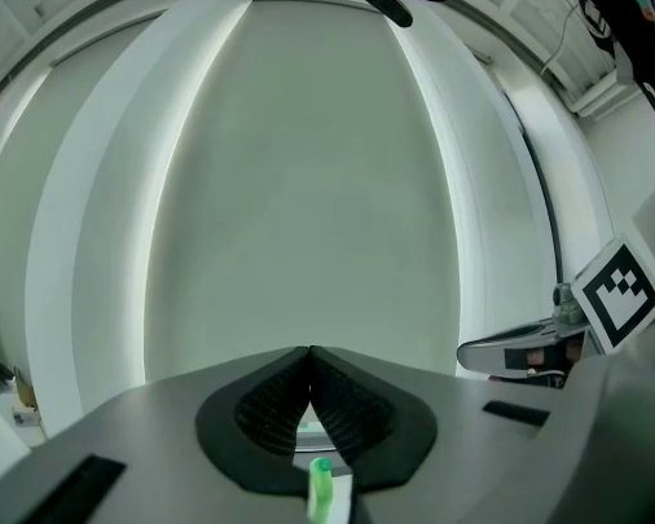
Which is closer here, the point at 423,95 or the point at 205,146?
the point at 205,146

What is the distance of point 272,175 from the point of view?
42.7 centimetres

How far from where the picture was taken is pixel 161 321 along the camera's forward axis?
0.345 meters

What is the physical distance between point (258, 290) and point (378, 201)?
0.352 metres

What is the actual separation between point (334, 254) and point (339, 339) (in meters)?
0.186

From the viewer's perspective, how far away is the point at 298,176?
43.8 centimetres

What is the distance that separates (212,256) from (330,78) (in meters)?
0.678

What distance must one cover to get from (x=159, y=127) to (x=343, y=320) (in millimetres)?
640

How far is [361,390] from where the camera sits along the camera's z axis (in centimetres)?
6.9

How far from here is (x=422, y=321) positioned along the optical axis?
17.57 inches

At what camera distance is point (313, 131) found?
1.516 feet

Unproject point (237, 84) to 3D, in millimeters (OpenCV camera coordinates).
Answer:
(-276, -569, 445)

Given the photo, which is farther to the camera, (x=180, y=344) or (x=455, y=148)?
(x=455, y=148)

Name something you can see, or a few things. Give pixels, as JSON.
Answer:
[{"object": "bottle", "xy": [320, 491]}]

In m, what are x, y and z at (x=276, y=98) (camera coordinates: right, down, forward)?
(-0.143, -0.486, 0.459)

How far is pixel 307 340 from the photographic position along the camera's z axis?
1.301ft

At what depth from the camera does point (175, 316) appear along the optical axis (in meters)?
0.352
